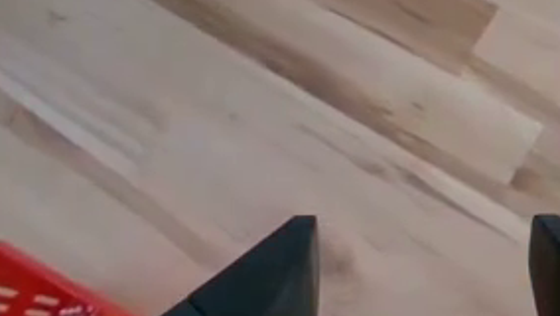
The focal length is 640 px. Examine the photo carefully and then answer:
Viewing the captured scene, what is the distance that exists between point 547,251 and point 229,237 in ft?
0.785

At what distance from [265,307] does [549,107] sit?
25.4 centimetres

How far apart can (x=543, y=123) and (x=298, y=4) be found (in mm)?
144

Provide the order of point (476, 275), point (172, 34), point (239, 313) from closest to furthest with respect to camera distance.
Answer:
point (239, 313) < point (476, 275) < point (172, 34)

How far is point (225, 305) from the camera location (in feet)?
0.246

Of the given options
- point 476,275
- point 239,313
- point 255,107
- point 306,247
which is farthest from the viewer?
point 255,107

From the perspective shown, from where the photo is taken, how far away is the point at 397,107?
313 mm

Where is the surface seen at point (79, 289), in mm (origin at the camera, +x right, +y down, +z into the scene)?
(-80, 53, 277)

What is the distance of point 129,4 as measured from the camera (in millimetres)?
383

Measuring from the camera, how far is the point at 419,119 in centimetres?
30.8

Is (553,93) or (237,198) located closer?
(553,93)

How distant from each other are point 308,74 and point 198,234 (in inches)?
3.85

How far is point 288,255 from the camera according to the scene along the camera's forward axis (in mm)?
89

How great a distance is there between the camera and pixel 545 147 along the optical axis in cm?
28.4

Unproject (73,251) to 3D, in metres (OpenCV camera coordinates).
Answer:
(-0.103, 0.047, 0.347)

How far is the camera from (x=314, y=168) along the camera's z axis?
318 mm

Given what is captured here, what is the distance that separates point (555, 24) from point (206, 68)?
184 millimetres

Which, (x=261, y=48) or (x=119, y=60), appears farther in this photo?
(x=119, y=60)

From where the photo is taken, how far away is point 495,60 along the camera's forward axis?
30.3 cm

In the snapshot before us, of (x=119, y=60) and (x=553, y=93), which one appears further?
(x=119, y=60)

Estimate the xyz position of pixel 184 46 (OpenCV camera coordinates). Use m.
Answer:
(-0.051, -0.062, 0.363)

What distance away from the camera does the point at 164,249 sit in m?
0.331

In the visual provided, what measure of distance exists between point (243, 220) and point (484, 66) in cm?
14.1
